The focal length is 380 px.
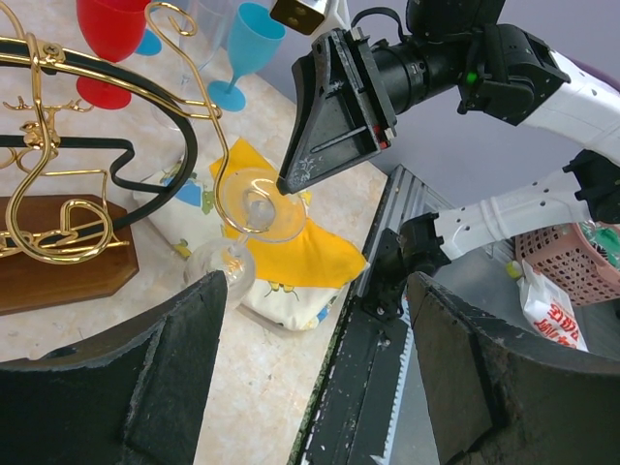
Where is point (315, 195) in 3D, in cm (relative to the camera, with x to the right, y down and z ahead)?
(0.1, -7.1, 70.8)

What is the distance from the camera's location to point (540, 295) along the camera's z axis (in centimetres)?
83.4

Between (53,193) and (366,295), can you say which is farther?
(366,295)

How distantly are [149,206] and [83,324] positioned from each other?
150mm

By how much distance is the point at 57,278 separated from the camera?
0.415 m

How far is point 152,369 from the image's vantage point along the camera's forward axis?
0.084 metres

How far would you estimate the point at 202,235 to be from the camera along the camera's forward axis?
1.665ft

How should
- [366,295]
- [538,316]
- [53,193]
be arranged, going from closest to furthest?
[53,193] < [366,295] < [538,316]

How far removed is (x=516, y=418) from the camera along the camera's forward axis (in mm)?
67

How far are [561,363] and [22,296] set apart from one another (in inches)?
18.88

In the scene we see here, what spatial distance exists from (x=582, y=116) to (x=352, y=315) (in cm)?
40.5

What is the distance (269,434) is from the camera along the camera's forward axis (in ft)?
1.534

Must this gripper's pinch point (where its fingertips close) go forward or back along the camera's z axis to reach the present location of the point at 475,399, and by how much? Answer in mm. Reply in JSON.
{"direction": "back", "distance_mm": 64}

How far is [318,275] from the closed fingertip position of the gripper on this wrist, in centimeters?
41.9

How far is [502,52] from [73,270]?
48.2 centimetres

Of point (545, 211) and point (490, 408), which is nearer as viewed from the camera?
point (490, 408)

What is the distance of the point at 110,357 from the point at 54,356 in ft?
0.037

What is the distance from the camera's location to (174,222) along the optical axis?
49.5 centimetres

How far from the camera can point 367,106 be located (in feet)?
0.946

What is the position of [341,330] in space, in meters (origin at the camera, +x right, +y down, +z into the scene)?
(0.042, 0.155, 0.602)

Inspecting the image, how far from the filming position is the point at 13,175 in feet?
1.491

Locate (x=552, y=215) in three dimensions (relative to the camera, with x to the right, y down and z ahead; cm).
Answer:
(31.2, -2.3, 49.2)

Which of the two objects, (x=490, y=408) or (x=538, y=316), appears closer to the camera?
(x=490, y=408)

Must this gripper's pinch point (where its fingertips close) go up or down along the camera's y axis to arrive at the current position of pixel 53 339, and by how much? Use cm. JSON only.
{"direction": "down", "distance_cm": 9.4}

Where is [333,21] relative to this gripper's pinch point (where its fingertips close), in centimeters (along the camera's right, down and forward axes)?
(1.4, -18.8, 15.1)

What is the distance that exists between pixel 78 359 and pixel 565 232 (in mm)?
998

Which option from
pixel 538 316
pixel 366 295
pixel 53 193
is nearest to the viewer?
pixel 53 193
